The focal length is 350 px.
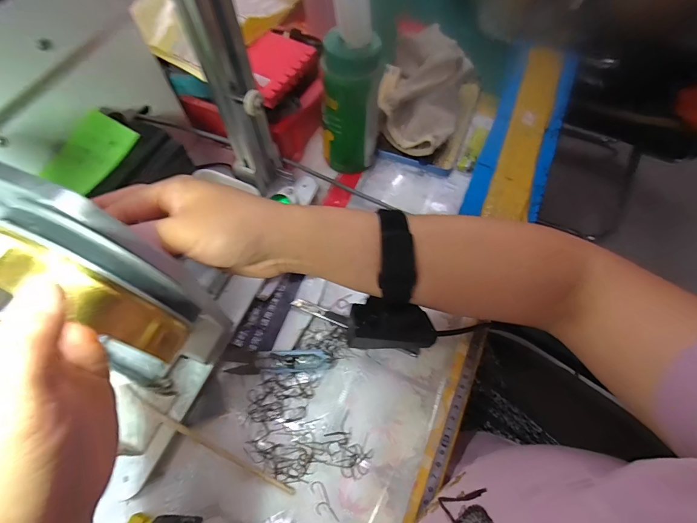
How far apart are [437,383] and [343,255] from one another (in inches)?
6.69

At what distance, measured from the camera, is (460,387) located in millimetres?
329

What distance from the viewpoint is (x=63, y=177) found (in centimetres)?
28.2

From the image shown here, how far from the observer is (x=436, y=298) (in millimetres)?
263

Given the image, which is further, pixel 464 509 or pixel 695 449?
pixel 464 509

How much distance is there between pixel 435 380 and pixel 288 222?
210 mm

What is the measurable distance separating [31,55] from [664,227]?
146.6 centimetres

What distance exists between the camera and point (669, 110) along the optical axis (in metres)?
0.73

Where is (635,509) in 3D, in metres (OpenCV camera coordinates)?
(0.135, 0.117, 0.165)

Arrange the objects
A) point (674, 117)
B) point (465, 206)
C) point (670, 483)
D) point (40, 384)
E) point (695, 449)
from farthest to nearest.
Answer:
1. point (674, 117)
2. point (465, 206)
3. point (695, 449)
4. point (670, 483)
5. point (40, 384)

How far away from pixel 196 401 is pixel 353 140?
12.18 inches

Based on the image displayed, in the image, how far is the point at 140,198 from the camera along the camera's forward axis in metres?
0.23

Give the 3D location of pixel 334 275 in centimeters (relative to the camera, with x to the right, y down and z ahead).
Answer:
(-1.0, 1.0, 25.3)

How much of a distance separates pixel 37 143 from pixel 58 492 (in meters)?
0.27

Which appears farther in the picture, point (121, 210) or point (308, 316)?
point (308, 316)

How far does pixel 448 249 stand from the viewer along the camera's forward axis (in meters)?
0.25

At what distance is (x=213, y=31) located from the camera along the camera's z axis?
257mm

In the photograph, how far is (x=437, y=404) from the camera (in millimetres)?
321

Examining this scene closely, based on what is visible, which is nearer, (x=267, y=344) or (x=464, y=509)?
(x=464, y=509)

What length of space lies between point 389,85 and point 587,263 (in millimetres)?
380

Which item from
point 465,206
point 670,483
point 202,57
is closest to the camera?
point 670,483

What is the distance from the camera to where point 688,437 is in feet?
0.62

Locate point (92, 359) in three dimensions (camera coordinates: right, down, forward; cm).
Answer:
(-14.4, 5.5, 19.7)
